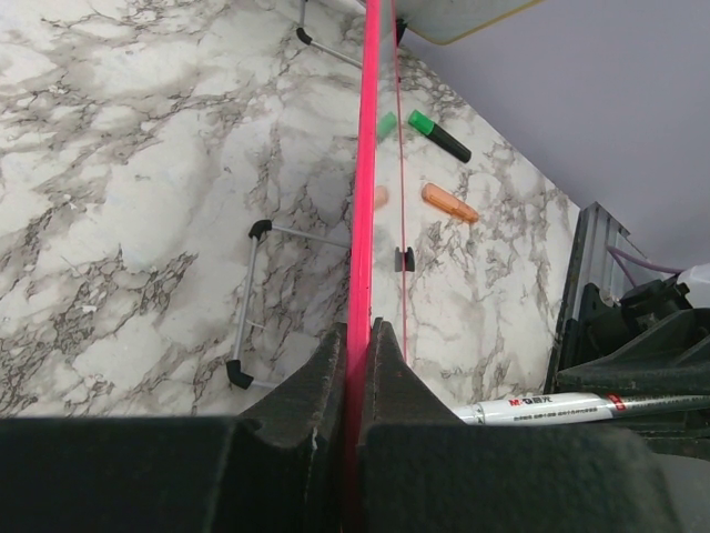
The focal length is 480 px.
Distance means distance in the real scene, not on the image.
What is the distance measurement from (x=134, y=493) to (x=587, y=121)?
2.820ft

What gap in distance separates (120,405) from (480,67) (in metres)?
0.72

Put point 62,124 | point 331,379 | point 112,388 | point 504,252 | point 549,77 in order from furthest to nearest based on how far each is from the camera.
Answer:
point 549,77 → point 504,252 → point 62,124 → point 112,388 → point 331,379

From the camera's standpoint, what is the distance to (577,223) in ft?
2.55

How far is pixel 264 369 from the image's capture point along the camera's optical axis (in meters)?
0.39

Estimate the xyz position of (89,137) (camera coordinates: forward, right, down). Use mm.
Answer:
(411, -220, -107)

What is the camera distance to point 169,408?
1.113ft

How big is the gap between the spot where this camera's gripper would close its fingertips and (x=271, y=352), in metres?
0.26

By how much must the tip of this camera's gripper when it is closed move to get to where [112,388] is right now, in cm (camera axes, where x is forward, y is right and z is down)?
(17.9, -16.3, 6.1)

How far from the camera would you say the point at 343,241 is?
1.629 feet

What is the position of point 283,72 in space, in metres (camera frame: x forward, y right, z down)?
(0.584, -0.085, -0.232)

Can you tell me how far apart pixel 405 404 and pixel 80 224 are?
0.36 meters

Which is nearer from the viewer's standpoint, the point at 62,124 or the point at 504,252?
the point at 62,124

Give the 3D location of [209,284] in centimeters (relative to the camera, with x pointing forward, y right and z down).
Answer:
(39.9, -11.8, 1.5)

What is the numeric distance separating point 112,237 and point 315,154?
0.783ft

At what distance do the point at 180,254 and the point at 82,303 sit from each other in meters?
0.08

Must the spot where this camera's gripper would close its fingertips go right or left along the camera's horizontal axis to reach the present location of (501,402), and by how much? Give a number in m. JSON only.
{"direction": "right", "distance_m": 0.049}

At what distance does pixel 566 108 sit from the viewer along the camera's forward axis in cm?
75.9

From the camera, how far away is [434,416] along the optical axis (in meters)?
0.08

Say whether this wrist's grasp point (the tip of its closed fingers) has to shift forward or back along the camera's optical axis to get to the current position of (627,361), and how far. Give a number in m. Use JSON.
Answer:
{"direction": "forward", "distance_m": 0.030}

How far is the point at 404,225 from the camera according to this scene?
0.56 meters

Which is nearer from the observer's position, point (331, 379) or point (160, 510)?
point (160, 510)

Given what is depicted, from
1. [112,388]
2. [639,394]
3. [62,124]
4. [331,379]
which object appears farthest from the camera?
[62,124]

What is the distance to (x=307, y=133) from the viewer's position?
551mm

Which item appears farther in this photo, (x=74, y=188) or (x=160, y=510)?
(x=74, y=188)

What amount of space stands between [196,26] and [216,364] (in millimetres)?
391

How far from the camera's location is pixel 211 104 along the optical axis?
0.50 m
